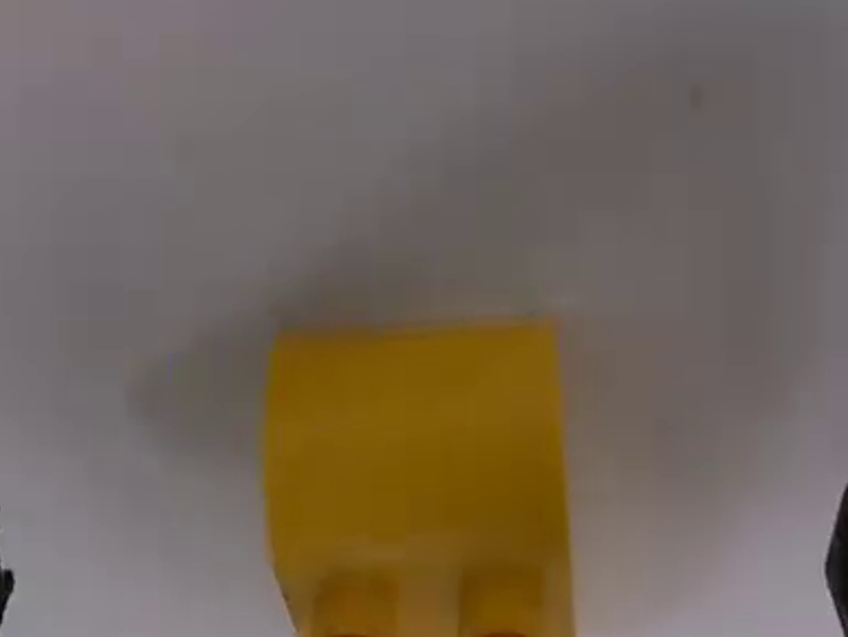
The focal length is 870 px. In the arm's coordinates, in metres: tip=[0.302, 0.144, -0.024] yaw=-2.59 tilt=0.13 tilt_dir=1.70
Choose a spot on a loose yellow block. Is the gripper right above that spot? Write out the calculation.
Loose yellow block: at (426, 519)
Where the gripper would land: (414, 536)
Gap right in the picture ≈ 0.002 m
Gap up in the picture ≈ 0.011 m
Picture right, in the arm's axes = (cos(yaw), sin(yaw)) = (cos(-2.59), sin(-2.59)) = (-0.852, -0.524)
Picture up, in the arm's axes = (-sin(yaw), cos(yaw)) = (0.524, -0.852)
Move = gap right × picture right + gap up × picture up = 0.002 × (-0.852, -0.524) + 0.011 × (0.524, -0.852) = (0.004, -0.010) m
Target = tip + move = (0.302, 0.144) + (0.004, -0.010) = (0.306, 0.134) m
Distance to move = √(0.004² + (-0.010)²) = 0.011 m
Lined up (within 0.02 m)? 0.011 < 0.02, so yes
